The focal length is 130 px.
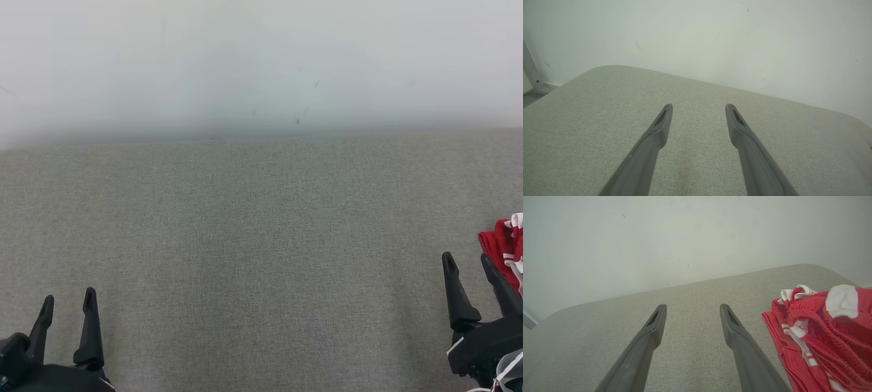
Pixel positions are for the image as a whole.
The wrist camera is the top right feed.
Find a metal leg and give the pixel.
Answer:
[529, 68]

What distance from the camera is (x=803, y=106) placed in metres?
0.45

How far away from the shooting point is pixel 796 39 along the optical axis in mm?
509

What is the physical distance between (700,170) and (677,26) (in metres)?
0.49

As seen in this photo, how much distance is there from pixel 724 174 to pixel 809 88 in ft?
2.21

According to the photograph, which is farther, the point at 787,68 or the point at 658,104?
the point at 787,68

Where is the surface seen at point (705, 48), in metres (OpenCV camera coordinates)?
(0.040, -0.187, 0.539)

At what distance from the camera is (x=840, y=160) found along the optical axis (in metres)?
0.26

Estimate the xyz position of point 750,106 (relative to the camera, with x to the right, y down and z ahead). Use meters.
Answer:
(0.142, 0.031, 0.349)

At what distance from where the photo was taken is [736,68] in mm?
579

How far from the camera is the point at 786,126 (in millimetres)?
308

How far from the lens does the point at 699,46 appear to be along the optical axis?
1.761ft

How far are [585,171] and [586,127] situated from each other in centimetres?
7.6

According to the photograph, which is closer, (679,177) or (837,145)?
(679,177)

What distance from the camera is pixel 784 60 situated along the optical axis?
55.4 centimetres

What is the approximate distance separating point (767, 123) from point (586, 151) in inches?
13.33

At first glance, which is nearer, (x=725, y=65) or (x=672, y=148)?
(x=672, y=148)

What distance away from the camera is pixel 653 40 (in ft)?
1.74
